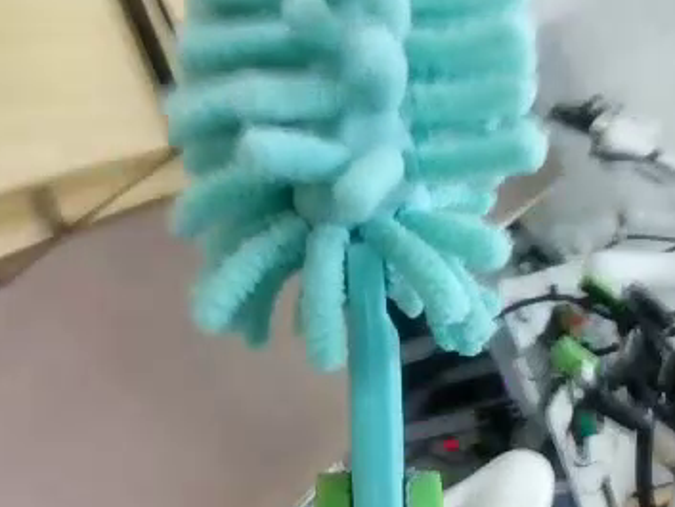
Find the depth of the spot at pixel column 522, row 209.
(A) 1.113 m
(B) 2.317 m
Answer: B
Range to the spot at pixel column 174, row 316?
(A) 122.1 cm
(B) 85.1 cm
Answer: B
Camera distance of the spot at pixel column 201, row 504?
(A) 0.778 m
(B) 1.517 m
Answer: A
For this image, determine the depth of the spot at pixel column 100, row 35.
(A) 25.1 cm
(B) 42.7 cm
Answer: B
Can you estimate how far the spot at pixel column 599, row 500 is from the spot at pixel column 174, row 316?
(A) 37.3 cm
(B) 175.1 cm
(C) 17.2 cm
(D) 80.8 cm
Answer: B
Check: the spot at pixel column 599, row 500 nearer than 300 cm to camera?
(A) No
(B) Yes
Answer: B
